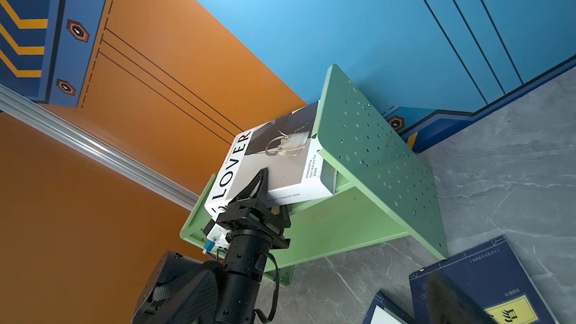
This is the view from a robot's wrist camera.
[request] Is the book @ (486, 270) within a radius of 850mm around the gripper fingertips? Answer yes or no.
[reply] yes
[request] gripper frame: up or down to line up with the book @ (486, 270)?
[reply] down
